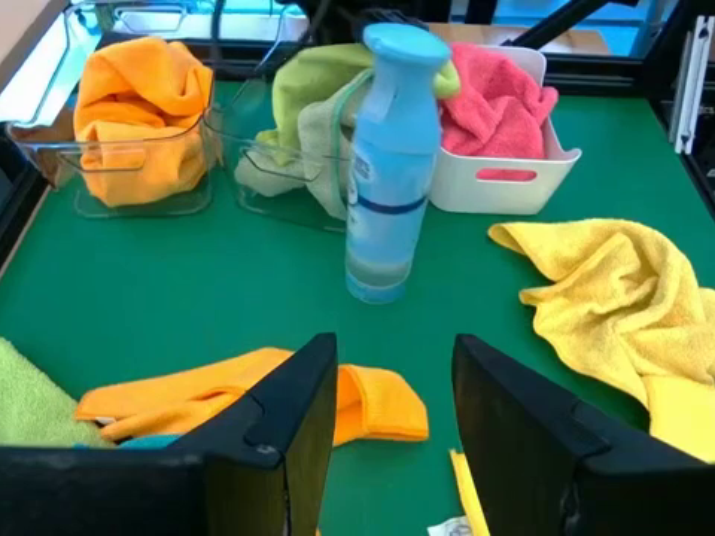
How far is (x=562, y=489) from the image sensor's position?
60mm

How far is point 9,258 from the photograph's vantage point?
17.53 inches

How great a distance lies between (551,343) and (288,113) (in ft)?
1.00

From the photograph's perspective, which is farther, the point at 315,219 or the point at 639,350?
the point at 315,219

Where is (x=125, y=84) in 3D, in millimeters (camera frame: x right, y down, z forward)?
(-229, -182, 466)

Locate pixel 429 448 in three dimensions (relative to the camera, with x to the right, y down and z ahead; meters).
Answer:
(0.054, 0.137, 0.366)

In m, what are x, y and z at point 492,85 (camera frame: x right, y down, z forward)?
(0.150, -0.204, 0.545)

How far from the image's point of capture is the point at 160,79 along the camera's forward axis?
0.48m

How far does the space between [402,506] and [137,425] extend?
19.5cm

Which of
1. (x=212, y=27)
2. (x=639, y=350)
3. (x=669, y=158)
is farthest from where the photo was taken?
(x=212, y=27)

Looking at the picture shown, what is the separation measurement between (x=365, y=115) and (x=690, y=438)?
32.7 centimetres

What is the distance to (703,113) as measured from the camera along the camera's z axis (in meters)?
0.67

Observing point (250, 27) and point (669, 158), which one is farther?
point (250, 27)

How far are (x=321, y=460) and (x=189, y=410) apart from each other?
266mm

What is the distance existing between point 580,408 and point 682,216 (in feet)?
1.84

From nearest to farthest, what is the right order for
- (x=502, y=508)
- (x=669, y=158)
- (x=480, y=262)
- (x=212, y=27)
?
(x=502, y=508), (x=480, y=262), (x=669, y=158), (x=212, y=27)

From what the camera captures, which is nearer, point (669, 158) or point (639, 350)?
point (639, 350)

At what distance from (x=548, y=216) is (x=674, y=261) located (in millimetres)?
133

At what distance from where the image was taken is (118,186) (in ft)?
1.46

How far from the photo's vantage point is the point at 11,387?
0.35 meters

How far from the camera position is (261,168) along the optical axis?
43.8 centimetres

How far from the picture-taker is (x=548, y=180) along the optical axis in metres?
0.47

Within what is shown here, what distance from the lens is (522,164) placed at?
450 millimetres
